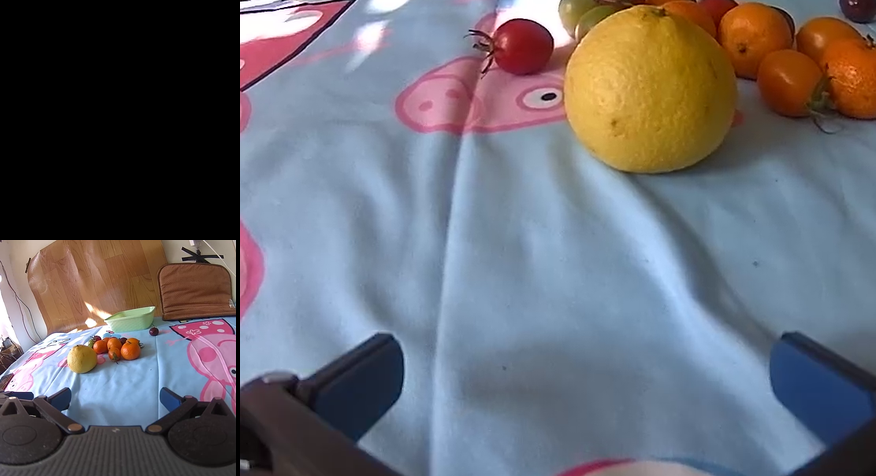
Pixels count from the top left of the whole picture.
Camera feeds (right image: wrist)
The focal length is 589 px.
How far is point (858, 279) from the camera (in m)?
0.184
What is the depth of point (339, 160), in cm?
23.5
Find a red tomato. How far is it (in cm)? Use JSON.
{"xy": [523, 45], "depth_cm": 27.6}
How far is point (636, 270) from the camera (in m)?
0.190
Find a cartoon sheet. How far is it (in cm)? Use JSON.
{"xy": [502, 229], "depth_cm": 20.4}
